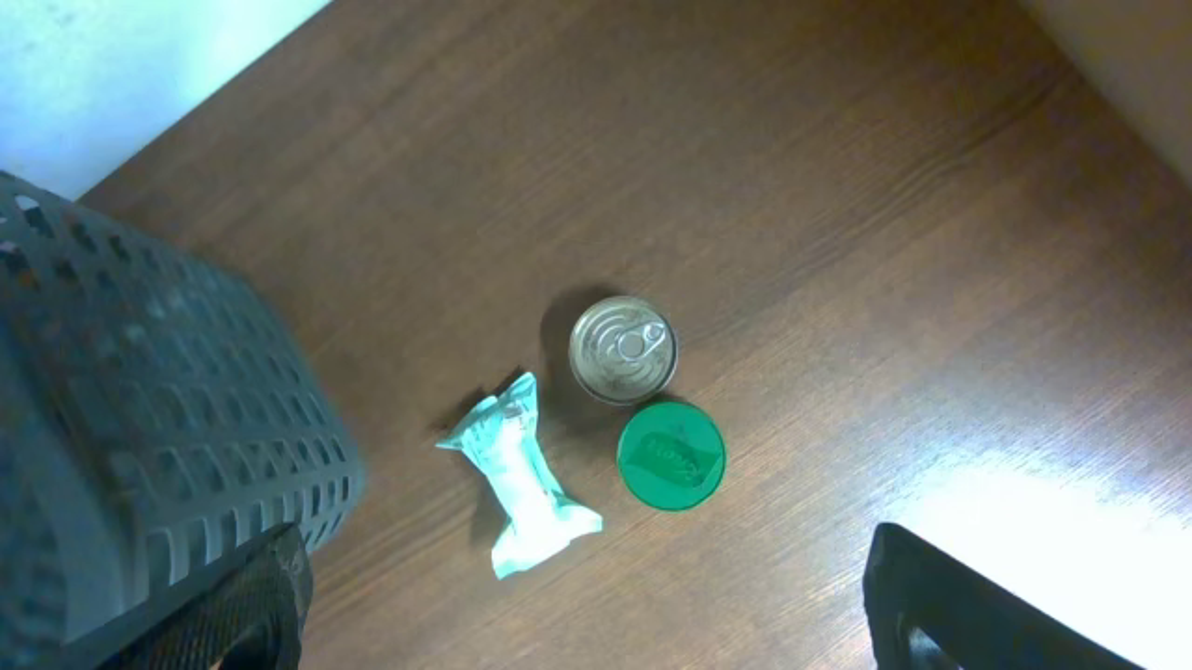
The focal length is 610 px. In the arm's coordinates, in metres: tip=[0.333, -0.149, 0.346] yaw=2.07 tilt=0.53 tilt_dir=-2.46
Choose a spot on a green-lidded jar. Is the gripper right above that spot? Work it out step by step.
Green-lidded jar: at (673, 455)
Spot straight below the gripper: (638, 434)
Offset right in the image: about 0.021 m
Offset up in the image: about -0.012 m
Image right, in the arm's axes = (cos(yaw), sin(yaw)) = (cos(2.07), sin(2.07)) = (-0.479, 0.878)
Image up, in the arm's axes = (-sin(yaw), cos(yaw)) = (-0.878, -0.479)
Move = offset right * image right + offset up * image up = 0.021 * (-0.479, 0.878) + (-0.012) * (-0.878, -0.479) = (0.000, 0.024) m
New position = tip + move = (0.333, -0.149) + (0.000, 0.024) = (0.333, -0.125) m
Distance to move = sqrt(0.000^2 + 0.024^2) = 0.024 m
Lined up (within 0.02 m)? 0.024 >= 0.02, so no
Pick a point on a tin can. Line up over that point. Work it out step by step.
Tin can: at (623, 335)
Spot straight below the gripper: (638, 434)
Offset right in the image: about -0.013 m
Offset up in the image: about 0.064 m
Image right, in the arm's axes = (cos(yaw), sin(yaw)) = (cos(2.07), sin(2.07)) = (-0.479, 0.878)
Image up, in the arm's axes = (-sin(yaw), cos(yaw)) = (-0.878, -0.479)
Move = offset right * image right + offset up * image up = -0.013 * (-0.479, 0.878) + 0.064 * (-0.878, -0.479) = (-0.050, -0.042) m
New position = tip + move = (0.333, -0.149) + (-0.050, -0.042) = (0.283, -0.191) m
Distance to move = sqrt((-0.050)^2 + (-0.042)^2) = 0.065 m
Already lined up (within 0.02 m)? 0.065 >= 0.02, so no
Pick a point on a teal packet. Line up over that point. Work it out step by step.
Teal packet: at (494, 438)
Spot straight below the gripper: (638, 434)
Offset right in the image: about -0.101 m
Offset up in the image: about -0.008 m
Image right, in the arm's axes = (cos(yaw), sin(yaw)) = (cos(2.07), sin(2.07)) = (-0.479, 0.878)
Image up, in the arm's axes = (-sin(yaw), cos(yaw)) = (-0.878, -0.479)
Move = offset right * image right + offset up * image up = -0.101 * (-0.479, 0.878) + (-0.008) * (-0.878, -0.479) = (0.055, -0.085) m
New position = tip + move = (0.333, -0.149) + (0.055, -0.085) = (0.388, -0.234) m
Distance to move = sqrt(0.055^2 + (-0.085)^2) = 0.101 m
Already lined up (within 0.02 m)? 0.101 >= 0.02, so no
